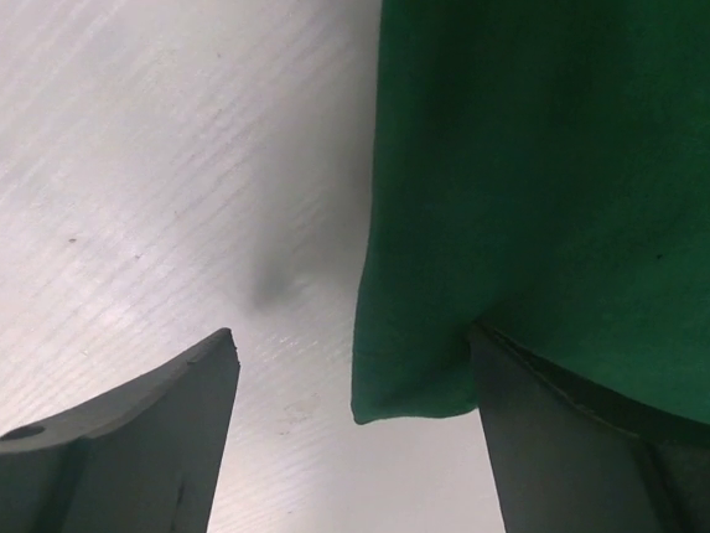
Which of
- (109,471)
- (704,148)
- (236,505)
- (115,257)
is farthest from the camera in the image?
(236,505)

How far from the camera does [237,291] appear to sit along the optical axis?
16.4 cm

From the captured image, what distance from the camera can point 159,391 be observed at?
3.74 inches

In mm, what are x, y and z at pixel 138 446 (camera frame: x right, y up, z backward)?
(-37, -31, -82)

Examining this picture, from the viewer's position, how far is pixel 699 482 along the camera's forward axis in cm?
5.0

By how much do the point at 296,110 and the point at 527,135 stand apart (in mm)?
62

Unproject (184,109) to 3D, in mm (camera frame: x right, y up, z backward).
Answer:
(-48, 44, -136)

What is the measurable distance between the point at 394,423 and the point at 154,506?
12.0 centimetres

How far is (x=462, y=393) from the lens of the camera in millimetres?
164

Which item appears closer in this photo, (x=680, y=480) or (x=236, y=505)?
(x=680, y=480)

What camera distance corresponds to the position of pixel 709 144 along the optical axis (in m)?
0.120

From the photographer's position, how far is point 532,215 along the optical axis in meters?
0.129

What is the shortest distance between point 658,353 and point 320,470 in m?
0.140

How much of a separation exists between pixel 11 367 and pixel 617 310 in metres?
0.214

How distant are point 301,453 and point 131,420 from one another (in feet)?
0.441

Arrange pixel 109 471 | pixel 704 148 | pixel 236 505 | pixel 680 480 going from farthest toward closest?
1. pixel 236 505
2. pixel 704 148
3. pixel 109 471
4. pixel 680 480

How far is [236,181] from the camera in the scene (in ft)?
0.479

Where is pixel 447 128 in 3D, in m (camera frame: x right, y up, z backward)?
(0.022, 0.033, -0.115)

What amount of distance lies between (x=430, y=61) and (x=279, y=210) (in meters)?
0.065

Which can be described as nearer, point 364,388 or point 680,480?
point 680,480

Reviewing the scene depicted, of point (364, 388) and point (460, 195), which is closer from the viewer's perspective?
point (460, 195)

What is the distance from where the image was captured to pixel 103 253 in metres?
0.158

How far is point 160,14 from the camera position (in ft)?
0.409
